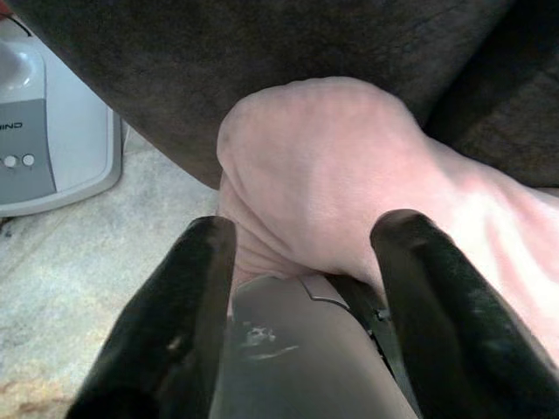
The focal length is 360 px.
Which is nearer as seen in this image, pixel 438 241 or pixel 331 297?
pixel 438 241

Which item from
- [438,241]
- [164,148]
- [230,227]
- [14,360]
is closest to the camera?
[438,241]

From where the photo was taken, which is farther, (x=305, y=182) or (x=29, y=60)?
(x=29, y=60)

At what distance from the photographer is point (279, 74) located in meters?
0.17

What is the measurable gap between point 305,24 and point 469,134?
95 millimetres

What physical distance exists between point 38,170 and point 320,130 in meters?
0.41

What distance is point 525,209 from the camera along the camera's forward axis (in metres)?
0.16

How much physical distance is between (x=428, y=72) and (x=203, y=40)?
0.10 metres

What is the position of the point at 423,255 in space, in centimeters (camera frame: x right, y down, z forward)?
(3.0, 1.0, 7.4)

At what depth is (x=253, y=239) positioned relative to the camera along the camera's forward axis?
19.4 cm

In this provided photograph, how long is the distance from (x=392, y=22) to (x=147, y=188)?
1.344 ft

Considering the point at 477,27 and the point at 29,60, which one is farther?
the point at 29,60

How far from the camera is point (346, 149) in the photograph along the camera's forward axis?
0.15 meters

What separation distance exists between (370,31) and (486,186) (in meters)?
0.09

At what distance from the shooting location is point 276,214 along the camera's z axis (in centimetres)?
17.4

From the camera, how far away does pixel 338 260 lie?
17.4cm

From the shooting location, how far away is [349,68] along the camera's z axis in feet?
0.53

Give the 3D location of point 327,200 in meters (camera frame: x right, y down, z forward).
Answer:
(0.021, -0.004, 0.159)

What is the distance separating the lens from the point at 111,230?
18.10 inches

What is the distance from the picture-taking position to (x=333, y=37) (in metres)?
0.14

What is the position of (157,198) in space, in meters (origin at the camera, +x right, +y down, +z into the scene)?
(-0.163, -0.013, 0.472)

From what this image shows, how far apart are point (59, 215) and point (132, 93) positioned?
35.1 centimetres

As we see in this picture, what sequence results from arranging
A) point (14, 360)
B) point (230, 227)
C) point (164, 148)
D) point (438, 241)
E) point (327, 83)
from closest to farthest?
point (438, 241) → point (230, 227) → point (327, 83) → point (164, 148) → point (14, 360)
